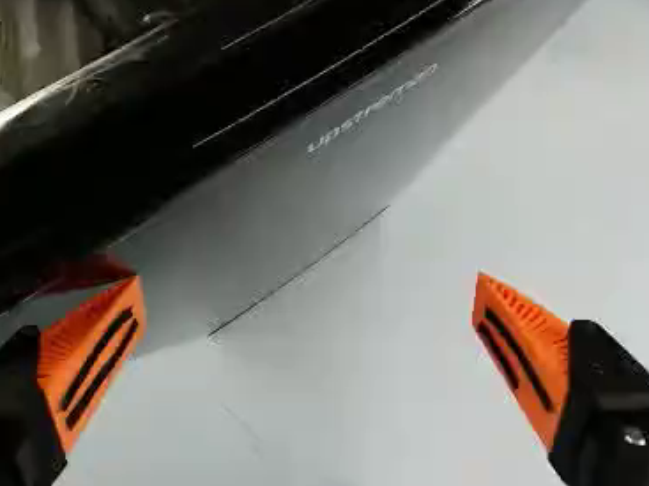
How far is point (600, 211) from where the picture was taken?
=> 97.9 centimetres
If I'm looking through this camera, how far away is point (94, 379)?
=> 14.7 centimetres
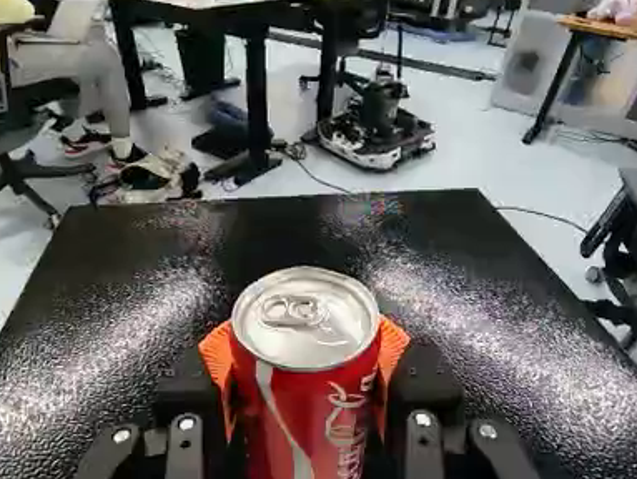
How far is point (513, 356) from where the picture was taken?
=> 29.2 centimetres
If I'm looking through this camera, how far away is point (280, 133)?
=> 258.8 centimetres
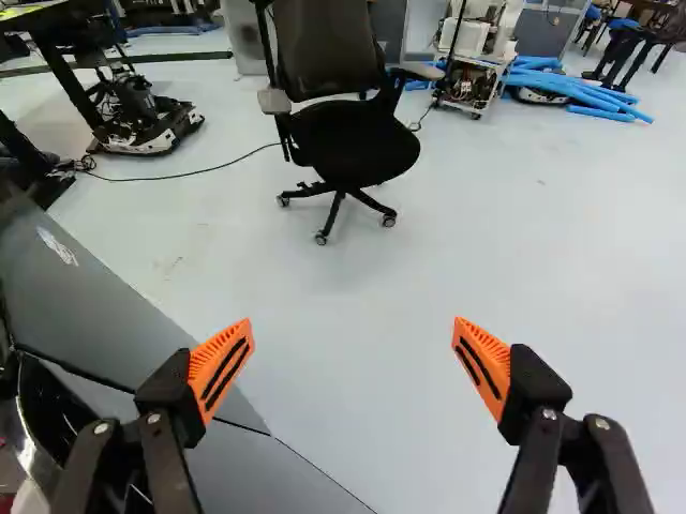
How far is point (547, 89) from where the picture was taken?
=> 227.2 centimetres
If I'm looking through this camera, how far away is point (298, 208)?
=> 145.7 centimetres
